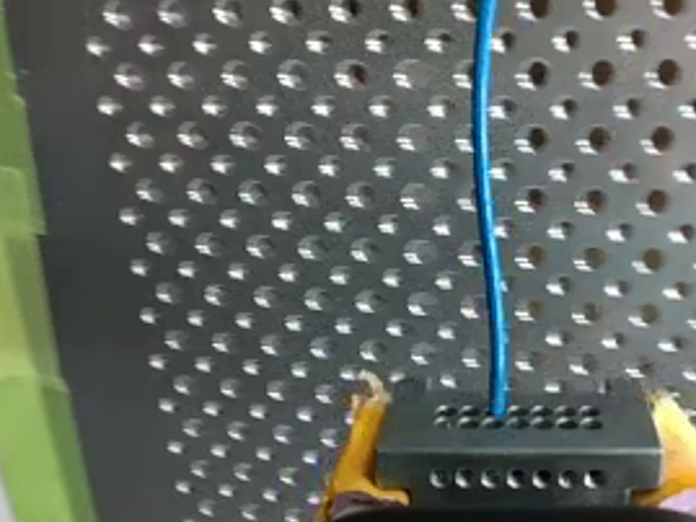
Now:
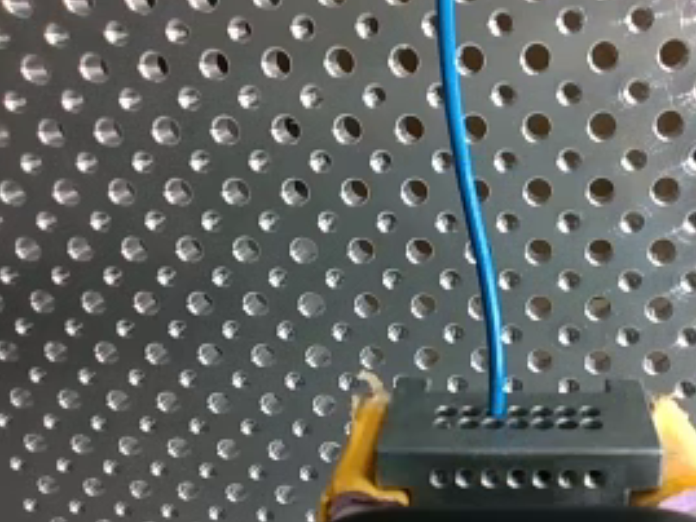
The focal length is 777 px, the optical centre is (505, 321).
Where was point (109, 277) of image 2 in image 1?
[186, 270]
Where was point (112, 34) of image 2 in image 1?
[203, 45]
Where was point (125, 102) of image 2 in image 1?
[212, 108]
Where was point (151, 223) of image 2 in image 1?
[226, 221]
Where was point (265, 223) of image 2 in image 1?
[330, 224]
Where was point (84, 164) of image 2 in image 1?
[170, 164]
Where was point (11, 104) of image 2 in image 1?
[107, 108]
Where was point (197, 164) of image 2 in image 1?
[276, 167]
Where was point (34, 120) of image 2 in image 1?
[125, 123]
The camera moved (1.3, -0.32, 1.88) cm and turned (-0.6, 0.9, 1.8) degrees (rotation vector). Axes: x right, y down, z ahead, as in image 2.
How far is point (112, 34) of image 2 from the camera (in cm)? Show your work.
Match in image 1: (203, 45)
Lens distortion: small
Corrected for the turn = (203, 45) rotated by (0.6, -0.9, -1.8) degrees = (179, 44)
Disparity in x = 179 - 112 = 67 px
Pixels from centre = 179 - 505 = -326 px
Depth = (focal length * move right - pixels from centre * move ahead) / disparity = (777 * 1.3 - (-326) * 1.88) / 67 = (1010.1 - (-612.88)) / 67 = 1622.98 / 67 = 24.2 cm
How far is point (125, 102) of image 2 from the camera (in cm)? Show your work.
Match in image 1: (212, 108)
Lens distortion: small
Corrected for the turn = (212, 108) rotated by (0.6, -0.9, -1.8) degrees = (190, 107)
Disparity in x = 190 - 125 = 65 px
Pixels from centre = 190 - 505 = -315 px
Depth = (focal length * move right - pixels from centre * move ahead) / disparity = (777 * 1.3 - (-315) * 1.88) / 65 = (1010.1 - (-592.2)) / 65 = 1602.3 / 65 = 24.7 cm
